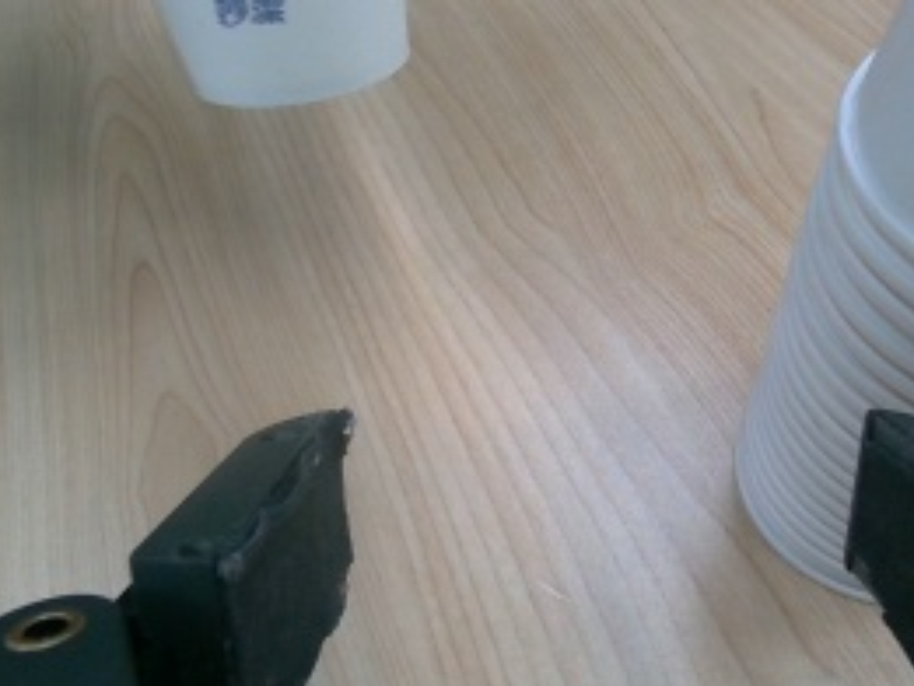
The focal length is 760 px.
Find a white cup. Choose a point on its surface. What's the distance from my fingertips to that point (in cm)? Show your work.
Where the fingertips would meet: at (597, 463), depth: about 11.2 cm
White cup: at (274, 54), depth: about 16.7 cm
Forward = object depth - fingertip depth = 16.7 - 11.2 = 5.5 cm
Right of the fingertips: about -6.7 cm
Down from the fingertips: about -8.7 cm
Distance = sqrt(forward^2 + right^2 + down^2) = sqrt(5.5^2 + (-6.7)^2 + (-8.7)^2) = 12.3 cm
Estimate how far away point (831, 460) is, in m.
0.146
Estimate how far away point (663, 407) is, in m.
0.210
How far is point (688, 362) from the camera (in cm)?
21.8
